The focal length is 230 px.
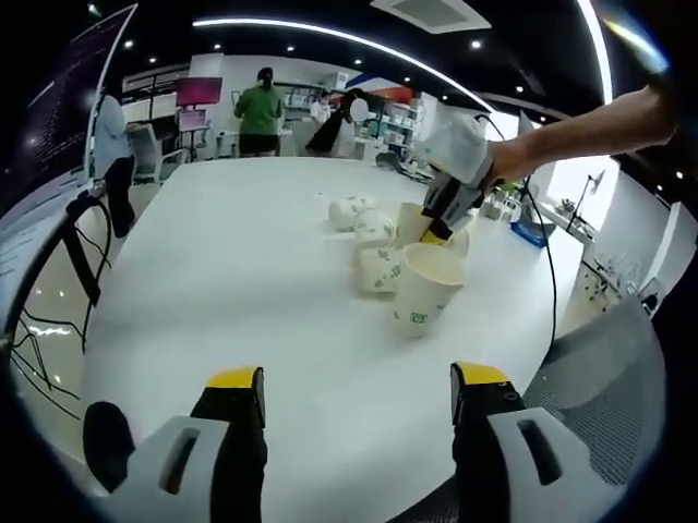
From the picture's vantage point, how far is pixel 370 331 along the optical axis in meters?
0.254

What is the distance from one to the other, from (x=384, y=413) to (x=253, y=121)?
2483 mm

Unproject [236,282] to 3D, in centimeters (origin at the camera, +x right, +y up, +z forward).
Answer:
(-15.7, -2.6, 27.8)

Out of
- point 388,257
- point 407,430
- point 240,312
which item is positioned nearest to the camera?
point 407,430

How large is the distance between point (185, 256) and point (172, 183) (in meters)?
0.530

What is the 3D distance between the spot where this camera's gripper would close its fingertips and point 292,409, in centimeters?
9.7

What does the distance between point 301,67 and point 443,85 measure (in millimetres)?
3215

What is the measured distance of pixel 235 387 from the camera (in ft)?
0.261

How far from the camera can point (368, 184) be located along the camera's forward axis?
796mm

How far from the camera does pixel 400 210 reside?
13.22 inches

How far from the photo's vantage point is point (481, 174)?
23.5 cm

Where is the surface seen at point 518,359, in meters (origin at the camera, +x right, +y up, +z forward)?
(0.223, -0.130, 0.237)

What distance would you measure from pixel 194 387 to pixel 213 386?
12.8cm

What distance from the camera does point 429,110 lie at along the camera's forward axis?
4595mm

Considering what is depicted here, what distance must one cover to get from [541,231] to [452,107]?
19.209 feet

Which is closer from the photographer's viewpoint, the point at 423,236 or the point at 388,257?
the point at 388,257

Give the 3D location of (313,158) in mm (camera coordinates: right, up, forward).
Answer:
(-216, 550, 1119)

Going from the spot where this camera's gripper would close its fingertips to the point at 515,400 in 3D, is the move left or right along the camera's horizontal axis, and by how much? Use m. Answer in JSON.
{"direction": "right", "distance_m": 0.064}

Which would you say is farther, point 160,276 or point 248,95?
point 248,95

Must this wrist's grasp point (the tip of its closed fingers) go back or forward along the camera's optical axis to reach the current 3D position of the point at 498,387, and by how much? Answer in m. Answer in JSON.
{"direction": "back", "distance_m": 0.051}

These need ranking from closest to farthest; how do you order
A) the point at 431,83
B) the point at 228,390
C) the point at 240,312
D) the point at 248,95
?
the point at 228,390 → the point at 240,312 → the point at 248,95 → the point at 431,83

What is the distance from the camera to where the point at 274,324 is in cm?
23.7

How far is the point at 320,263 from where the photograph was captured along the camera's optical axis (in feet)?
1.135

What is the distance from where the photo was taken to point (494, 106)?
12.187 ft

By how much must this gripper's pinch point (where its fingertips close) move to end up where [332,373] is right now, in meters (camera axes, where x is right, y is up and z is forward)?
(-0.019, -0.054, 0.078)

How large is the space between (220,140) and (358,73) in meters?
3.683

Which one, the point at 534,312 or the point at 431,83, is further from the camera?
the point at 431,83
